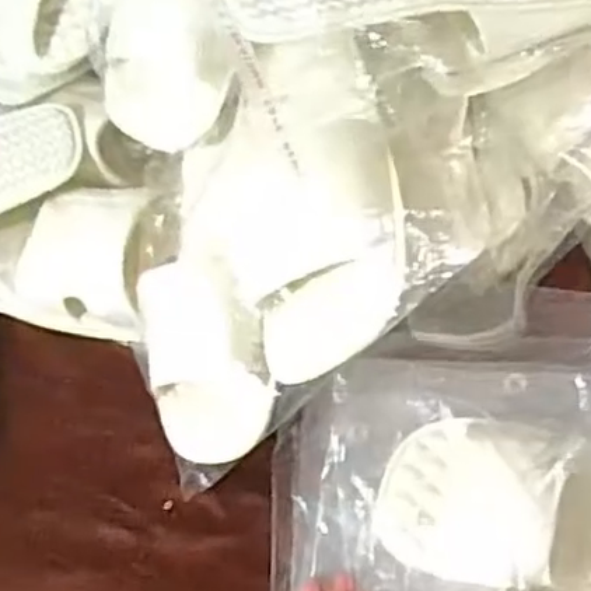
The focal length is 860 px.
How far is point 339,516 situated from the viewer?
567 mm

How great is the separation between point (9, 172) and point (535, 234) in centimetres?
39.7

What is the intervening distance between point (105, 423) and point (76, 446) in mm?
25

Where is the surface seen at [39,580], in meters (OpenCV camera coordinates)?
(-0.170, 0.193, 0.603)

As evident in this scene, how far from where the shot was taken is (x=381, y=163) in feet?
1.73

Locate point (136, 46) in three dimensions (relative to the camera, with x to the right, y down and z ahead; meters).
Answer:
(-0.110, -0.176, 0.635)

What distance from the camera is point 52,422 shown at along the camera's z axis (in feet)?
2.09

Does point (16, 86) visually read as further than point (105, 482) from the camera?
Yes

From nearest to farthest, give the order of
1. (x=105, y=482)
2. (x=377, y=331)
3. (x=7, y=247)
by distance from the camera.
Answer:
1. (x=377, y=331)
2. (x=105, y=482)
3. (x=7, y=247)

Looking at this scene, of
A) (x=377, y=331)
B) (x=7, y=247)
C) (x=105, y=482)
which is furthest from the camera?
(x=7, y=247)

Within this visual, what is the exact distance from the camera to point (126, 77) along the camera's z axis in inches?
25.35

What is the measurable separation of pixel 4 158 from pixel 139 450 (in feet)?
0.82

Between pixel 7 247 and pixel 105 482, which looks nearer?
pixel 105 482

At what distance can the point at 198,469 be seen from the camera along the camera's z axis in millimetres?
597

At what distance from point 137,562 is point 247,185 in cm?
26.6

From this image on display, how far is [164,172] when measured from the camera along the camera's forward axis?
658 mm

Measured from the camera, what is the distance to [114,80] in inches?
25.40

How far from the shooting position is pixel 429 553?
0.54 meters

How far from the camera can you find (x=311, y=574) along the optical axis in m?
0.56

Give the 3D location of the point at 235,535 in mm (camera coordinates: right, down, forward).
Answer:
(-38, 160, 580)

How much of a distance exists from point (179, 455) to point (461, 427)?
7.63 inches

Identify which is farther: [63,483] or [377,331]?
[63,483]

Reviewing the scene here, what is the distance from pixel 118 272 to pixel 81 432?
0.379 ft
